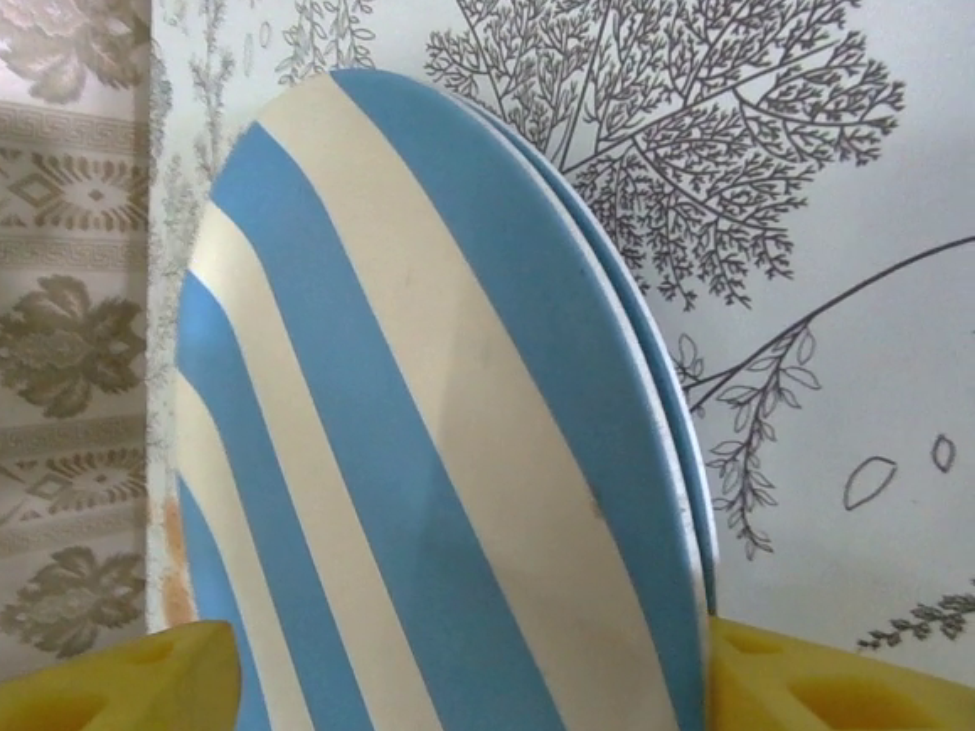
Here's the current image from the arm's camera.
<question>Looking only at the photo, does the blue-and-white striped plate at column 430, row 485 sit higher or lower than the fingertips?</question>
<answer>Higher.</answer>
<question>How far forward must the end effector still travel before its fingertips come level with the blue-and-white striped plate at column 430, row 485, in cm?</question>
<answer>3.1 cm.</answer>
